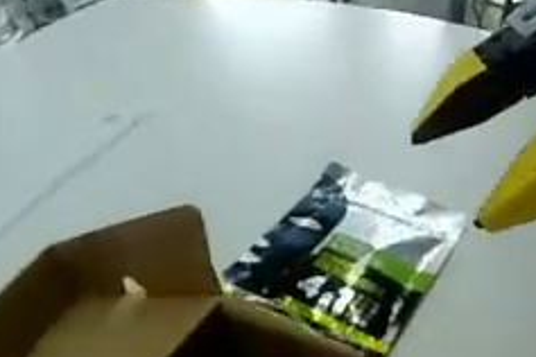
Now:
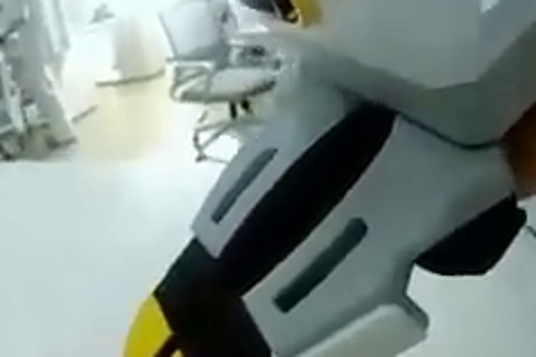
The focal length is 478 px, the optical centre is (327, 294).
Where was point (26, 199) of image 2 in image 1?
[142, 16]
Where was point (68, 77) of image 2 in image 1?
out of view
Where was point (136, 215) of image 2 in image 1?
[258, 26]
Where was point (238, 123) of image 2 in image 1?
hidden
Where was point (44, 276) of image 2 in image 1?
[163, 59]
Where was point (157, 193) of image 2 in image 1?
[278, 14]
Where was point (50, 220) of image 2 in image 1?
[170, 27]
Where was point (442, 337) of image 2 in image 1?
out of view
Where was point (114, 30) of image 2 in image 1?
out of view
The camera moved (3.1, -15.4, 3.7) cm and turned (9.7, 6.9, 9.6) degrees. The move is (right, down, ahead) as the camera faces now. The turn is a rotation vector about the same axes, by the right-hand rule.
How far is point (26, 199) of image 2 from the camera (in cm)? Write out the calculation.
Match in image 1: (142, 16)
Lens distortion: too large to triangulate
Depth by eye ≈ 72.4 cm
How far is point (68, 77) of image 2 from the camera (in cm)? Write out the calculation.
Match in image 1: out of view, so can't triangulate
Depth by eye ≈ 314.4 cm
